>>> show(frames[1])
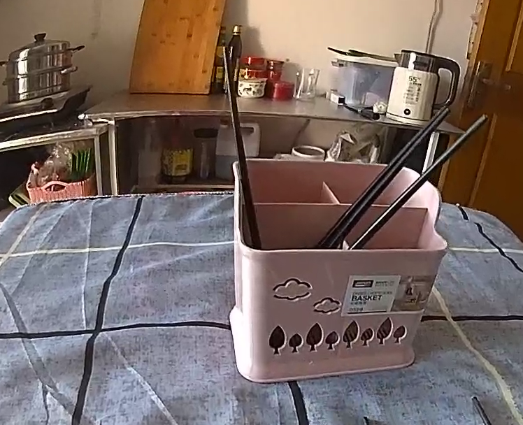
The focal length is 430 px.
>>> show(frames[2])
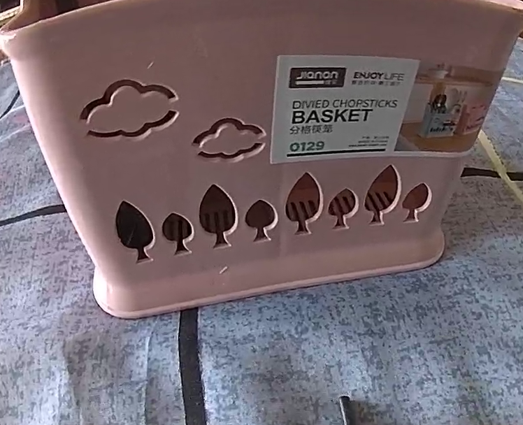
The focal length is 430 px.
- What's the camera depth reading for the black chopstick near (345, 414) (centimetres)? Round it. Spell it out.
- twelve centimetres
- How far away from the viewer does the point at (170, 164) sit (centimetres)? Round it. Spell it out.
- twelve centimetres
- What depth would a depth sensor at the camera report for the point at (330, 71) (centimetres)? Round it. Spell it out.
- eleven centimetres
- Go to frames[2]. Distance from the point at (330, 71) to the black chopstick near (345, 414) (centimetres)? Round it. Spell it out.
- ten centimetres
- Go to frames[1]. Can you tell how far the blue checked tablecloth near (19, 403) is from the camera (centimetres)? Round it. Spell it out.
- twenty-seven centimetres
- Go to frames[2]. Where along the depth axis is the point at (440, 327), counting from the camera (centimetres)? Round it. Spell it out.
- fourteen centimetres
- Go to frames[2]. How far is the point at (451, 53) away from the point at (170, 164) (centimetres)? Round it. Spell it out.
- eight centimetres
